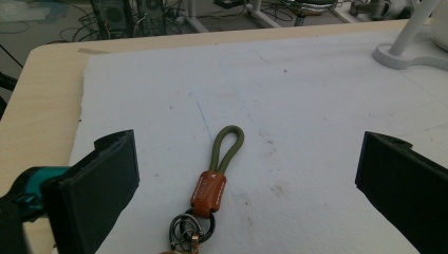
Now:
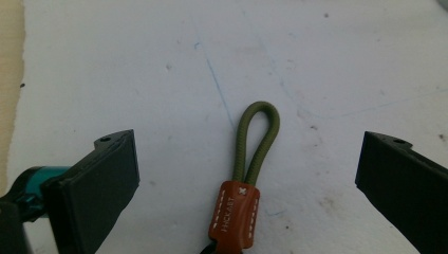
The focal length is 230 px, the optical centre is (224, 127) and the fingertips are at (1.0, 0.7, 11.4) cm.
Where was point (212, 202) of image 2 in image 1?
[195, 187]
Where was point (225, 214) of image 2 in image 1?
[201, 189]
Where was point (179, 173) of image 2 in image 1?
[173, 169]
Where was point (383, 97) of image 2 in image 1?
[325, 122]
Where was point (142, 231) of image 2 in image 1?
[147, 202]
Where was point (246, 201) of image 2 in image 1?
[216, 182]
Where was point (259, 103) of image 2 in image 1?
[230, 126]
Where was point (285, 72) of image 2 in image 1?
[252, 108]
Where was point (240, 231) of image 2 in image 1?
[210, 198]
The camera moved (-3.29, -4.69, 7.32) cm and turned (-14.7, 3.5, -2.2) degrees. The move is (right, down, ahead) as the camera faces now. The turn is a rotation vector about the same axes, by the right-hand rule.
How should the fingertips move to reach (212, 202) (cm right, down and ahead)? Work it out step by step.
Match in image 1: (195, 187)
Lens distortion: small
Corrected for the turn = (195, 187) rotated by (14.7, -3.5, 2.2) degrees = (181, 126)
Disparity in y = 126 - 202 = -76 px
Pixels from centre = 126 - 127 = -1 px
Depth = (focal length * move down - pixels from centre * move ahead) / disparity = (230 * (-4.69) - (-1) * 7.32) / (-76) = (-1078.7 - (-7.32)) / (-76) = -1071.38 / (-76) = 14.1 cm
Right of the camera = (x - centre x) * depth / focal length = (212 - 224) * 14.1 / 230 = -0.7 cm
Down from the camera = (y - centre y) * depth / focal length = (202 - 127) * 14.1 / 230 = 4.6 cm
Offset = (right, down, depth) - fingertips = (-0.7, 4.6, 14.1) - (1.0, 0.7, 11.4) = (-1.7, 3.9, 2.7) cm
Would the fingertips close on that exact spot? no
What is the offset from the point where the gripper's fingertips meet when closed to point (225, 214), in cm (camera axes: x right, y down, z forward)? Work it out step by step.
Match in image 1: (201, 189)
Lens distortion: small
Corrected for the turn = (201, 189) rotated by (14.7, -3.5, 2.2) degrees = (186, 128)
Disparity in y = 128 - 214 = -86 px
Pixels from centre = 128 - 127 = 1 px
Depth = (focal length * move down - pixels from centre * move ahead) / disparity = (230 * (-4.69) - 1 * 7.32) / (-86) = (-1078.7 - 7.32) / (-86) = -1086.02 / (-86) = 12.6 cm
Right of the camera = (x - centre x) * depth / focal length = (225 - 224) * 12.6 / 230 = 0.1 cm
Down from the camera = (y - centre y) * depth / focal length = (214 - 127) * 12.6 / 230 = 4.8 cm
Offset = (right, down, depth) - fingertips = (0.1, 4.8, 12.6) - (1.0, 0.7, 11.4) = (-0.9, 4.1, 1.2) cm
Would the fingertips close on that exact spot? no
